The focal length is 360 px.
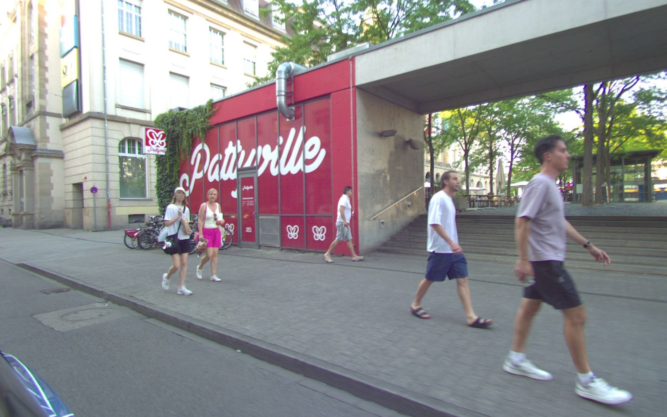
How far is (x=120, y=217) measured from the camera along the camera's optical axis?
23.6m

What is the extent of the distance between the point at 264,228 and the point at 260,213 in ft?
1.53

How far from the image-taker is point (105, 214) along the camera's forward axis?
22857 mm

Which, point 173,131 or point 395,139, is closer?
point 395,139

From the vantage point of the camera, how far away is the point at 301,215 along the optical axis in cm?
1041

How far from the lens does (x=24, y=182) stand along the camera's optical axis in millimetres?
25046

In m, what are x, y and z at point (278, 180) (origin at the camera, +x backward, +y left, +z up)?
(-10.99, 1.66, 0.82)

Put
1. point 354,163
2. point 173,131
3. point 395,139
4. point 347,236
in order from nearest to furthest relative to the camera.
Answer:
point 347,236, point 354,163, point 395,139, point 173,131

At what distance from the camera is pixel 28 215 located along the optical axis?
25075 mm

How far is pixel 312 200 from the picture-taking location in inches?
400

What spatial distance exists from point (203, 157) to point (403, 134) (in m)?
7.39

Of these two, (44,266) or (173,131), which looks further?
(173,131)

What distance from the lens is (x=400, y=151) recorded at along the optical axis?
10894mm

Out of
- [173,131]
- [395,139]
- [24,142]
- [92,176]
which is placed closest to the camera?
[395,139]

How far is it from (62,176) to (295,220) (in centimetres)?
2392

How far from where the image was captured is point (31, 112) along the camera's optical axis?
27.3 meters

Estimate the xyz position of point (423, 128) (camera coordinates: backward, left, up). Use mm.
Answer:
(-12157, -2998, 2570)

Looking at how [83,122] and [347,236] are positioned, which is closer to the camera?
[347,236]

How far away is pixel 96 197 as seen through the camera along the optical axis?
2250 cm

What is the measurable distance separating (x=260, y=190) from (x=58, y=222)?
73.0 feet

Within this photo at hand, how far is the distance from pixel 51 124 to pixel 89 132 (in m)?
5.63

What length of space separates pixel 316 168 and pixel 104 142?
19391 mm

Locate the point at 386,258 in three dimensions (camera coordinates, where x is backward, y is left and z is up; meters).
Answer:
(-8.70, -1.26, -1.14)
